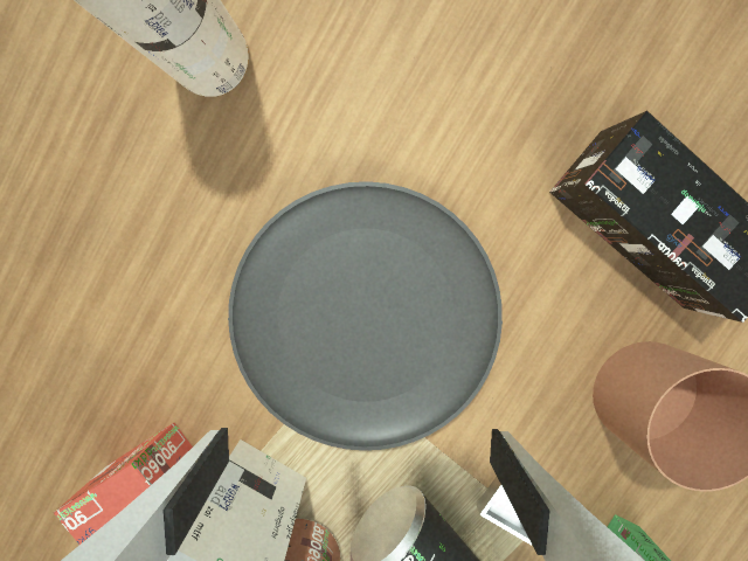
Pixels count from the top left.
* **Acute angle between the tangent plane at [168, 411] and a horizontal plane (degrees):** 0
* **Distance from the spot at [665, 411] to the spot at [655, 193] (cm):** 17.3
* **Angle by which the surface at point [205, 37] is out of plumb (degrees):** 0
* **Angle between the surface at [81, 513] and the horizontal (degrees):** 0
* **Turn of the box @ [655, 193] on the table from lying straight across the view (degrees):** 39
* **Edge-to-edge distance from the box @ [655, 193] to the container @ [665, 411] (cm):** 2.9
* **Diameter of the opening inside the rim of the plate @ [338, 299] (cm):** 18.3
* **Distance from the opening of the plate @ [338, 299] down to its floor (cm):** 1.4
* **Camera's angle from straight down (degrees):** 7
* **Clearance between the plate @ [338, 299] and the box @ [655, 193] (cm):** 6.3
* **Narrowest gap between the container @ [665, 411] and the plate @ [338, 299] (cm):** 8.5
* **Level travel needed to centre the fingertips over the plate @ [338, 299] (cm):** 0.3
